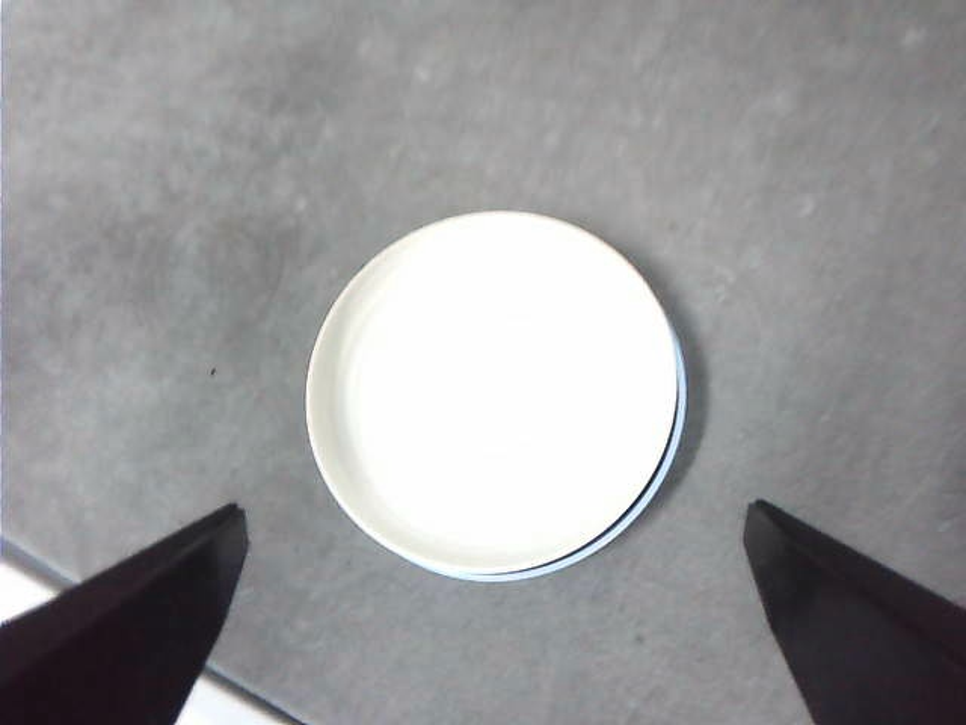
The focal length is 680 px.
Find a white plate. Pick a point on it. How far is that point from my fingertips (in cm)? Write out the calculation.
Where the fingertips would meet: pixel (500, 523), depth: about 12.3 cm
White plate: pixel (491, 391), depth: about 39.9 cm
Forward = object depth - fingertip depth = 39.9 - 12.3 = 27.6 cm
Right of the fingertips: about -0.3 cm
Down from the fingertips: about -1.1 cm
Total distance = sqrt(forward^2 + right^2 + down^2) = sqrt(27.6^2 + (-0.3)^2 + (-1.1)^2) = 27.6 cm
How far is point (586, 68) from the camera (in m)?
0.472
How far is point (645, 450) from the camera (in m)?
0.347
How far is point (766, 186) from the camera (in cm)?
40.4
